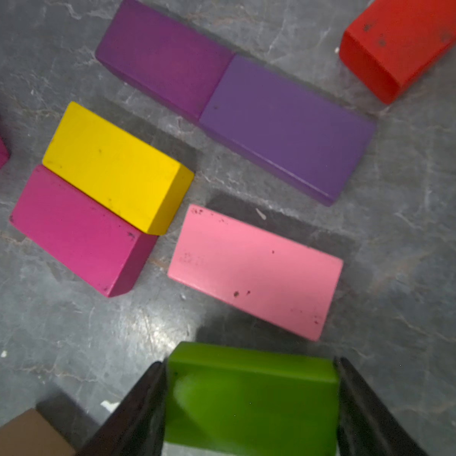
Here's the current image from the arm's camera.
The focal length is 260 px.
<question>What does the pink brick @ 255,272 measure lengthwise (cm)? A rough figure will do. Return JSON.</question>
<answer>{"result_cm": 6}</answer>
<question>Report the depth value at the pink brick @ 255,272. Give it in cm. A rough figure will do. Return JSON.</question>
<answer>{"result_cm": 9}</answer>
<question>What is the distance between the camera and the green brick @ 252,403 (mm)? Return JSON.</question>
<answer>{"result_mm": 86}</answer>
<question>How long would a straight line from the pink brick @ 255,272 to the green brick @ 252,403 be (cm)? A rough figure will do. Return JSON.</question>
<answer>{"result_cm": 4}</answer>
